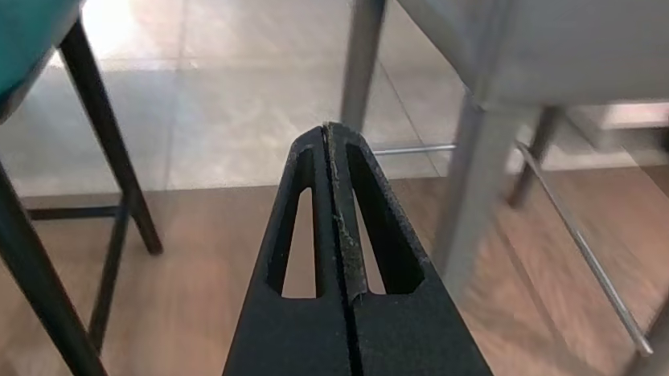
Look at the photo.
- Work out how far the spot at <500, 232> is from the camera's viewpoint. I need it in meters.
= 1.090
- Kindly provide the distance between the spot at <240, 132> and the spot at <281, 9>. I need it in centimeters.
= 76.6
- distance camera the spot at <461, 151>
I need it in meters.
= 0.480
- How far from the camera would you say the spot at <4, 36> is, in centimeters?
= 34.4
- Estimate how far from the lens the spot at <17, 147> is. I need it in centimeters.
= 115.5
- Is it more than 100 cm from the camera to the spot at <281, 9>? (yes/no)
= yes
